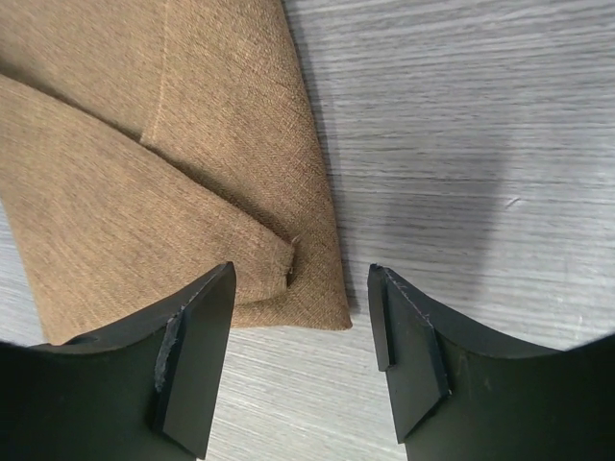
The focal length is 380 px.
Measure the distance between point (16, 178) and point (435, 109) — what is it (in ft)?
0.870

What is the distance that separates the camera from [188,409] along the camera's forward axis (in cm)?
9.5

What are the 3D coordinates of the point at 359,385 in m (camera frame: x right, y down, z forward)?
(0.025, 0.077, 0.185)

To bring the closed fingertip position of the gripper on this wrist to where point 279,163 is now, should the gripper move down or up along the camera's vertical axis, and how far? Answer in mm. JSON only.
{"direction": "up", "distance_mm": 46}

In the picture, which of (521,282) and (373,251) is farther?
(373,251)

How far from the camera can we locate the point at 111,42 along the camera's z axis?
0.201 metres

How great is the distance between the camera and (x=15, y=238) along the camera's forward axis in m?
0.252

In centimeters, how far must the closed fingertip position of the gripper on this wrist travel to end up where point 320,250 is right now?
1.8

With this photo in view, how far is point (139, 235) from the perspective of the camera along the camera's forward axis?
19.8cm

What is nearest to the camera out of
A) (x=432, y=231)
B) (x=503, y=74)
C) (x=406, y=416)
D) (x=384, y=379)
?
(x=406, y=416)

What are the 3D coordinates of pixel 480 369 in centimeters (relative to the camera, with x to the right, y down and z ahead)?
(2.6, 2.1, 5.7)

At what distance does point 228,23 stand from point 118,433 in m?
0.140

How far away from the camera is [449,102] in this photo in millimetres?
140

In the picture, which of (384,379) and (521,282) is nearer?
(521,282)

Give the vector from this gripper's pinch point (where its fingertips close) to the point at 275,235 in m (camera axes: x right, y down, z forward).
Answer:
(-0.012, -0.016, 0.013)

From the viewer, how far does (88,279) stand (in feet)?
0.711

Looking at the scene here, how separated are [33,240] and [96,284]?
69mm

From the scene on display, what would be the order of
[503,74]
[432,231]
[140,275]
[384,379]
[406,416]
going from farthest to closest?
1. [140,275]
2. [384,379]
3. [432,231]
4. [503,74]
5. [406,416]

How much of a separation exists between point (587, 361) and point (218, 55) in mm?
157

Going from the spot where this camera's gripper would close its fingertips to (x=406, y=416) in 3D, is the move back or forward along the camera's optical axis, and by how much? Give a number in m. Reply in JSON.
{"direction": "back", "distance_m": 0.049}

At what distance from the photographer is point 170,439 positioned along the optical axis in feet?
0.273

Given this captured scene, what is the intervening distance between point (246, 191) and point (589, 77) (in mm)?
135

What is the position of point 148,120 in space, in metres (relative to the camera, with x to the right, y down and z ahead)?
(-0.086, -0.058, 0.200)

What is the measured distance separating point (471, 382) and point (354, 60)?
0.427 ft

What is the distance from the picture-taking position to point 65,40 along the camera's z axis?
0.215 metres

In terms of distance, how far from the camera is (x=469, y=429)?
0.065 metres

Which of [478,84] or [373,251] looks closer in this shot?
[478,84]
